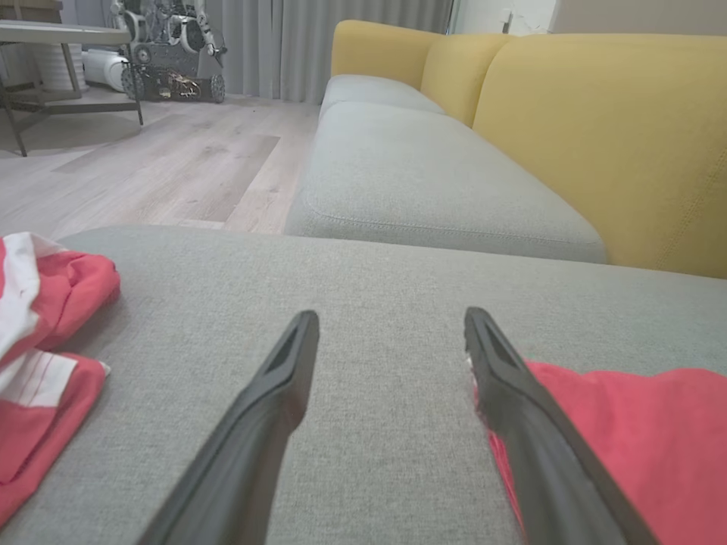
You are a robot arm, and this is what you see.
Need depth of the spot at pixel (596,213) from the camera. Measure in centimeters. ~71.3 centimeters
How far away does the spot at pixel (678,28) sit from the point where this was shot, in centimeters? ~91.0 centimeters
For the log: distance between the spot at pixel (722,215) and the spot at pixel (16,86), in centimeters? ~361.2 centimeters
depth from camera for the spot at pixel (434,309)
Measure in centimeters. ~30.5 centimeters
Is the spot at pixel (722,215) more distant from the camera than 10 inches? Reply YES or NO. YES
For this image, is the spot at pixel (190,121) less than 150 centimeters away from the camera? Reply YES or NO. NO
